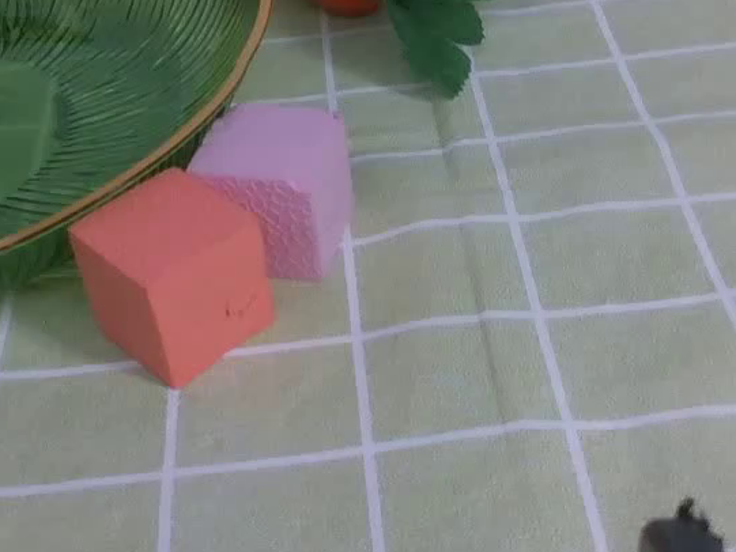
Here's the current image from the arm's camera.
3D dist the surface at 261,83 to the surface at 504,2:
3.7 inches
the surface at 504,2 camera depth:
17.4 inches
foreground pick, the surface at 261,83 vs the surface at 210,393:
the surface at 210,393
the surface at 251,521 distance from viewpoint:
10.9 inches
lens-to-surface at 410,386 distance:
12.0 inches
the surface at 30,201 z distance from camera:
14.7 inches
